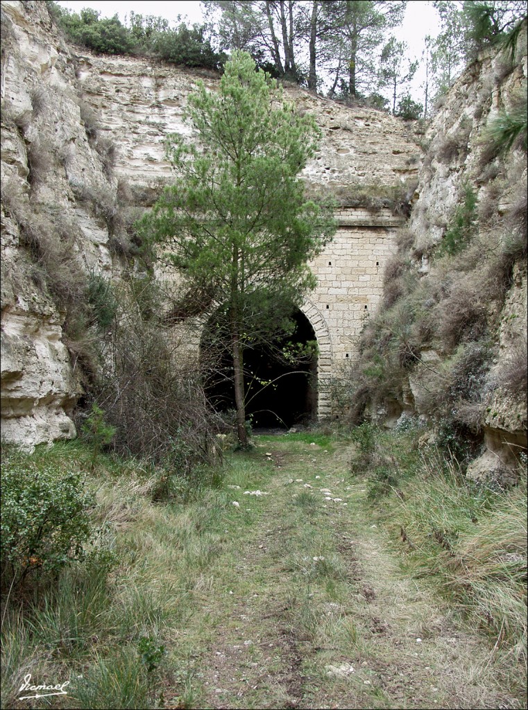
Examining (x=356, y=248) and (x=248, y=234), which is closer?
(x=248, y=234)

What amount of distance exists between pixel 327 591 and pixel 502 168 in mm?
7272

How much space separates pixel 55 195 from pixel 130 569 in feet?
22.6

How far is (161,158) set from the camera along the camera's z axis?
14.2 metres

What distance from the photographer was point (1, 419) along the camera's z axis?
193 inches

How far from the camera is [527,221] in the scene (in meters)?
5.21

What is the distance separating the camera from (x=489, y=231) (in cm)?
734

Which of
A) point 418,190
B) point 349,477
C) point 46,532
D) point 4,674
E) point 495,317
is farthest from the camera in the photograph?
point 418,190

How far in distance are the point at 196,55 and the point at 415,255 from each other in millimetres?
9816

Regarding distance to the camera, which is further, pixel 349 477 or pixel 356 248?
pixel 356 248

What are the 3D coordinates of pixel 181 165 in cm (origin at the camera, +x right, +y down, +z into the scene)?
(-143, -328, 892)

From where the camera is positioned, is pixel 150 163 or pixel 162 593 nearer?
pixel 162 593

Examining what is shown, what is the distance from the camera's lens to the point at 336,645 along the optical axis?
2.97 m

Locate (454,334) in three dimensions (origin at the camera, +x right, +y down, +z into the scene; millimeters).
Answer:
(2453, -264, 6668)

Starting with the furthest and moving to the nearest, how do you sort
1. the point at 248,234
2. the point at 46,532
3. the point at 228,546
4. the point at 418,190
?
the point at 418,190 > the point at 248,234 > the point at 228,546 > the point at 46,532

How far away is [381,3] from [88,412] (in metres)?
20.6

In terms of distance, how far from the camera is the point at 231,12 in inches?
762

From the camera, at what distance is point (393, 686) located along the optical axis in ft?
8.52

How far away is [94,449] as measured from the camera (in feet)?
17.4

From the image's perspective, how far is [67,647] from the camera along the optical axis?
2.75 meters

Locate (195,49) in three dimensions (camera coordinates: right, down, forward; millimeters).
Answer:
(-2121, -9436, 15953)

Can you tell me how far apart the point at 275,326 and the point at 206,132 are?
3653 millimetres

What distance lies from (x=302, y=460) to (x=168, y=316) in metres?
3.46
